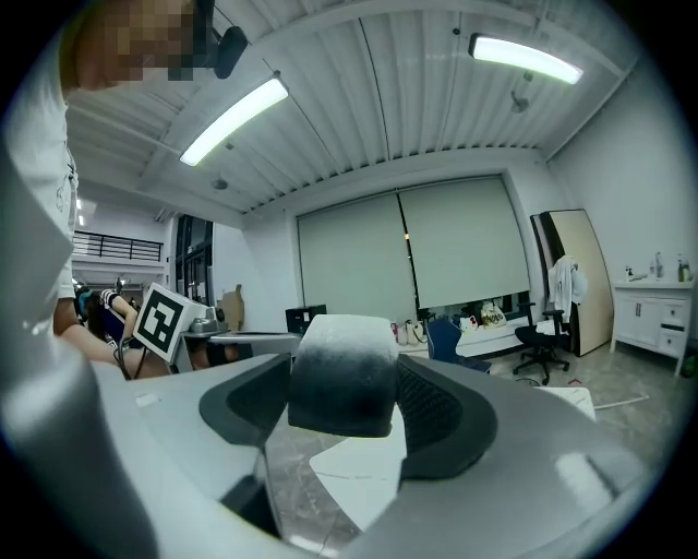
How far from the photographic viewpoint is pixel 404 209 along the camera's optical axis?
7.786 feet

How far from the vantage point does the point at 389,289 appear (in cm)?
241.5

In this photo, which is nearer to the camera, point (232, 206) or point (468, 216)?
point (468, 216)

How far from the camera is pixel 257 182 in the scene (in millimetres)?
2203

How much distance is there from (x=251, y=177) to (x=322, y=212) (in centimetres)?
128.2

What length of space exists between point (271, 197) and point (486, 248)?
3625 millimetres

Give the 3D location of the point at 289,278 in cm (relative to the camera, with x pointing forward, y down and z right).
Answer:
(272.6, 6.3, -94.5)

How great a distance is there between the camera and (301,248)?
2882 mm

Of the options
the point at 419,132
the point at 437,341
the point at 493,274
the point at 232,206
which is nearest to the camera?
the point at 437,341

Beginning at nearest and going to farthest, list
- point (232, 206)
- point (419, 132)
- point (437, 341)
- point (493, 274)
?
point (437, 341) → point (419, 132) → point (493, 274) → point (232, 206)

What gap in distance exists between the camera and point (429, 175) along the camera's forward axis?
2.062 metres

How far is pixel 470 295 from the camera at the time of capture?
6.632 feet

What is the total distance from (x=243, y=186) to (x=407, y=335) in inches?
130.36

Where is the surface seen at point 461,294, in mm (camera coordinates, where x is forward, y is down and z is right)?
(2066, 272, 1675)

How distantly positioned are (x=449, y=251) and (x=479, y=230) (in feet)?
1.895

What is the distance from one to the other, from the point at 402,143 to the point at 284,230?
91.33 inches

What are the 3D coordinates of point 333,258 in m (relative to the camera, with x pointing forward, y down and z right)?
(2.698, -0.282, -0.196)

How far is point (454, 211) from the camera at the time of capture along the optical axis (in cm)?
212.5

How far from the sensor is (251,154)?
1.616 m

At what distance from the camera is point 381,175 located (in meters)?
2.206

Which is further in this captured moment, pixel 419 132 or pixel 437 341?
pixel 419 132

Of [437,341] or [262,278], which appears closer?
[437,341]

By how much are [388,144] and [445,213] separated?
1278 millimetres
